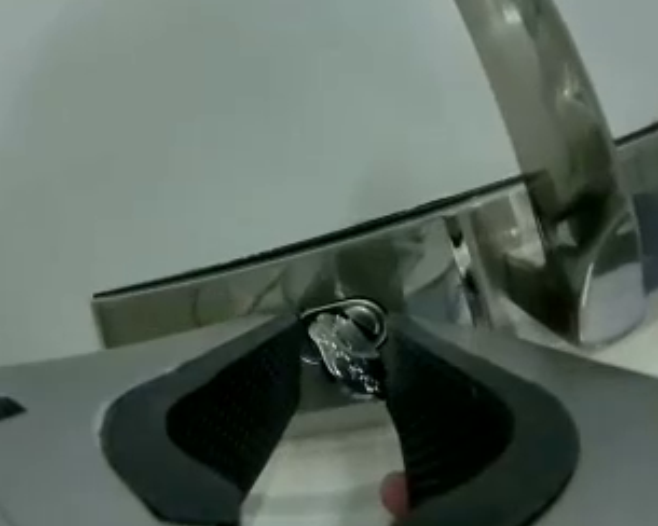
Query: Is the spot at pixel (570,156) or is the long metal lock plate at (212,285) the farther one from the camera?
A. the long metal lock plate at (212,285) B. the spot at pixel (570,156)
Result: A. the long metal lock plate at (212,285)
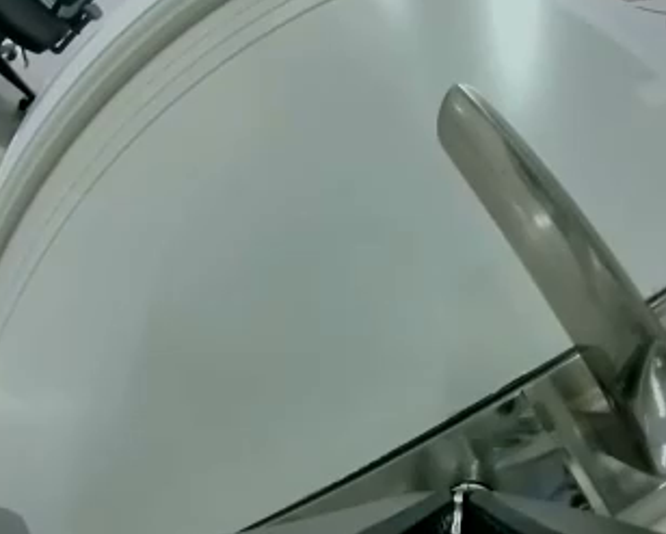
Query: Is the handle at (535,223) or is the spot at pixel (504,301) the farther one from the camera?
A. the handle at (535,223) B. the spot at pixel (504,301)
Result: B. the spot at pixel (504,301)
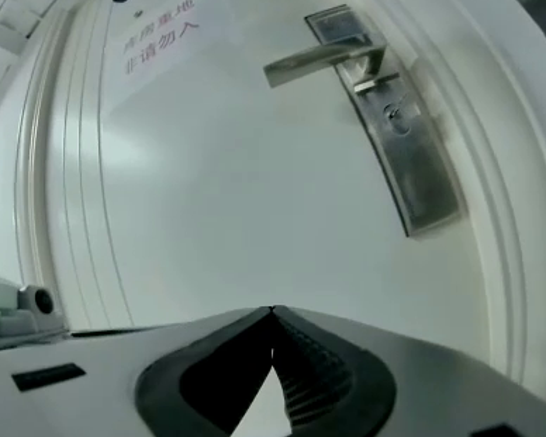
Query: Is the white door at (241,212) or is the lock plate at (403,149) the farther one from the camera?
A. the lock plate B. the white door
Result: B. the white door
